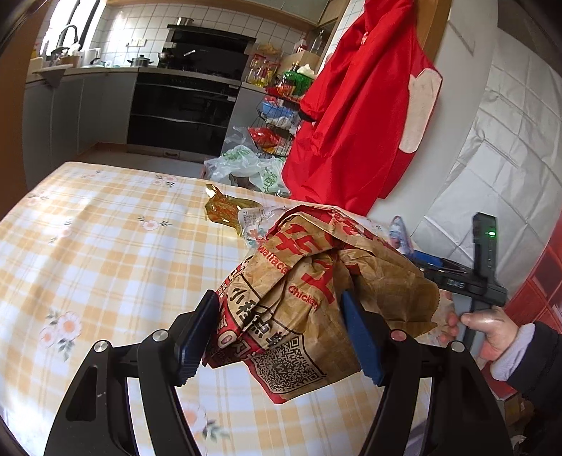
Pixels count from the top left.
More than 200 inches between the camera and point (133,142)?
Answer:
No
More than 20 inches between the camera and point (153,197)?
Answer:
No
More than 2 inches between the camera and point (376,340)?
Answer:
Yes
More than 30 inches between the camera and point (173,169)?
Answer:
Yes
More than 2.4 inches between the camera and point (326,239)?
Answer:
Yes
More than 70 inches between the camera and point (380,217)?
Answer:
No
